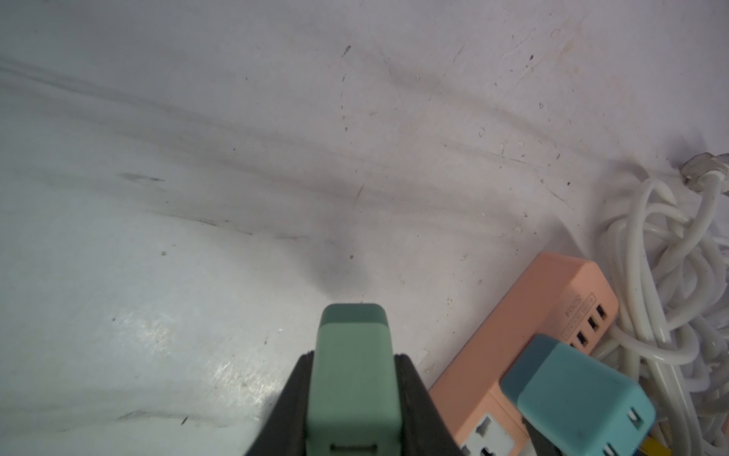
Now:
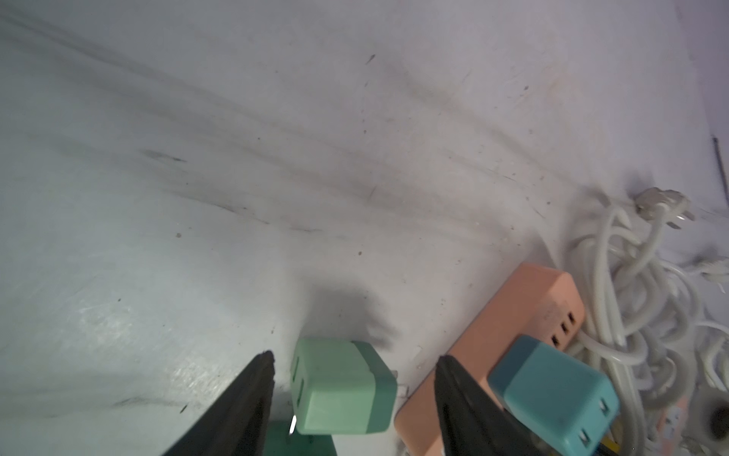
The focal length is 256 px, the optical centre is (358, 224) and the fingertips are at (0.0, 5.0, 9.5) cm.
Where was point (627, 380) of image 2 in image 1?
[674, 381]
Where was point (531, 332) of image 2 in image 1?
[550, 331]
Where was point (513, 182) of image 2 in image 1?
[524, 165]
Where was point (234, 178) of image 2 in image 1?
[213, 192]
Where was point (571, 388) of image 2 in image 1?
[594, 397]
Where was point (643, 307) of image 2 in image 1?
[693, 294]
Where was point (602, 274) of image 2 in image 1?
[638, 260]
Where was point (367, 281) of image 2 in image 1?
[362, 285]
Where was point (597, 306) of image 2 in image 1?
[633, 297]
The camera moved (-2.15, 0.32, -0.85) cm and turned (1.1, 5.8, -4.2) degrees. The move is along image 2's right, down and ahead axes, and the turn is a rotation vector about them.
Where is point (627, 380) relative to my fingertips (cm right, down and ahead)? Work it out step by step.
Match in image 1: (674, 381)
Lens distortion: small
Without the rotation = (674, 381) rotated by (-1.1, -5.8, 4.2) degrees = (608, 391)
Parallax in x = 608 − 627 = -19 px
Pixels from centre = 608 − 358 = 250 px
Depth = (focal length × move right − pixels from centre × move ahead) / parallax = (256 × (-2.15) − 250 × (-0.85)) / (-19) = (-550.4 − (-212.5)) / (-19) = -337.9 / (-19) = 17.8 cm
Right of the camera ≈ 18.8 cm
Down from the camera ≈ 10.2 cm
From the fingertips = (right, down, depth) − fingertips = (18.8, 10.2, 17.8) − (0.0, 5.0, 9.5) = (18.8, 5.2, 8.3) cm
Between the fingers? no
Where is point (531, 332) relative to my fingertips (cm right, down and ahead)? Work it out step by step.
Match in image 1: (550, 331)
Lens distortion: small
Without the rotation = (550, 331) rotated by (-1.1, -5.8, 4.2) degrees = (506, 342)
Parallax in x = 506 − 531 = -25 px
Pixels from centre = 506 − 358 = 148 px
Depth = (focal length × move right − pixels from centre × move ahead) / parallax = (256 × (-2.15) − 148 × (-0.85)) / (-25) = (-550.4 − (-125.8)) / (-25) = -424.6 / (-25) = 17.0 cm
Right of the camera ≈ 11.5 cm
Down from the camera ≈ 6.7 cm
From the fingertips = (right, down, depth) − fingertips = (11.5, 6.7, 17.0) − (0.0, 5.0, 9.5) = (11.5, 1.7, 7.5) cm
Between the fingers? no
